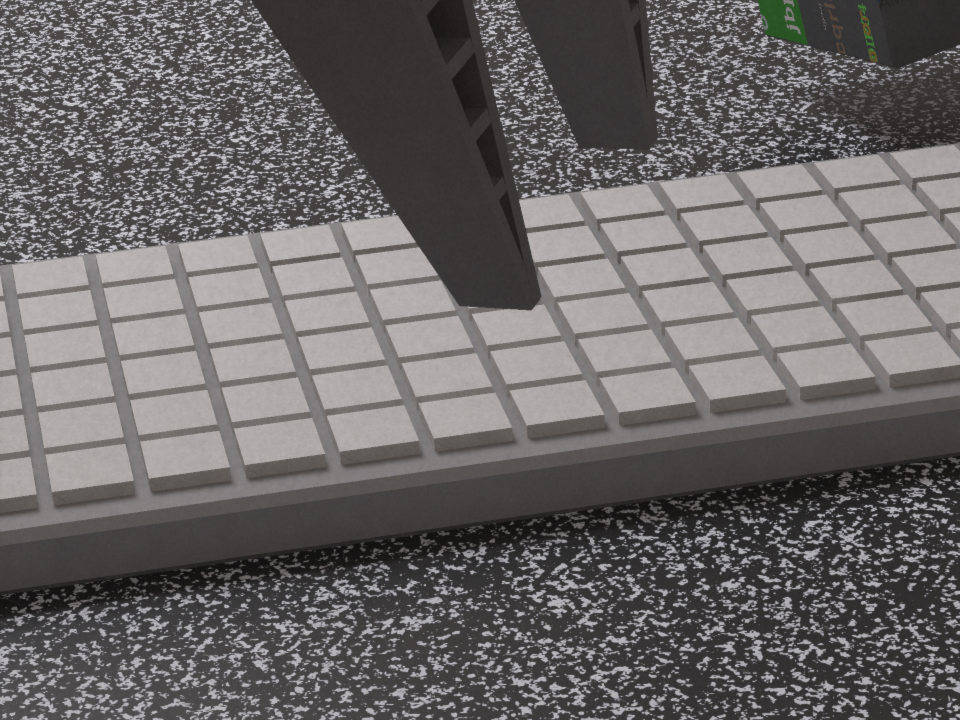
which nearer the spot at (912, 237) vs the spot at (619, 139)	the spot at (619, 139)
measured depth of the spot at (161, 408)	0.620 m
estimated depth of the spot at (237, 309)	0.661 m
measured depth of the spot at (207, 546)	0.592 m
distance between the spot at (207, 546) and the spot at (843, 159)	0.208 m
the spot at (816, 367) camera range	0.623 m
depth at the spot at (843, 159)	0.720 m
